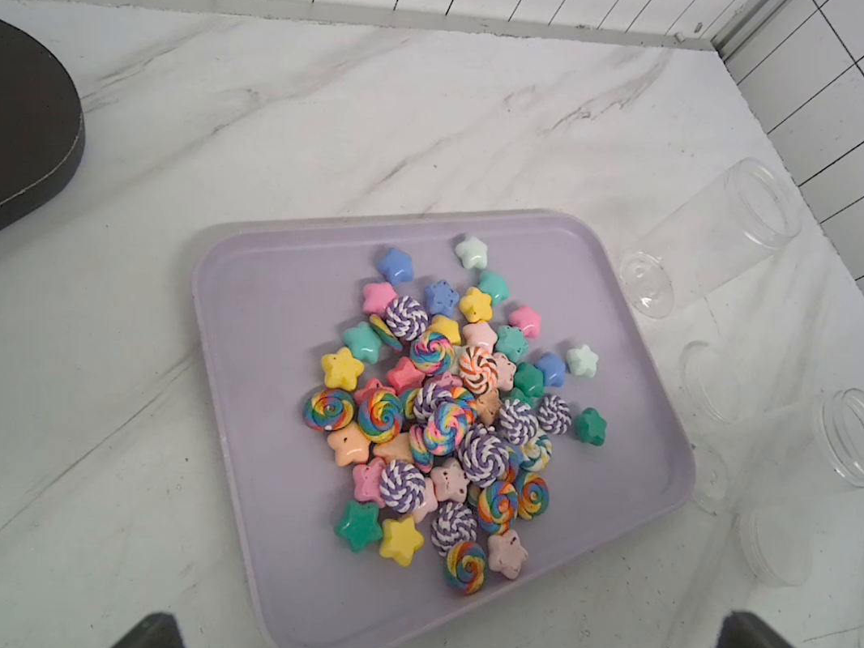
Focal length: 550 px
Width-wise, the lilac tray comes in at 8.7in.
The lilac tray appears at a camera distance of 12.3in.
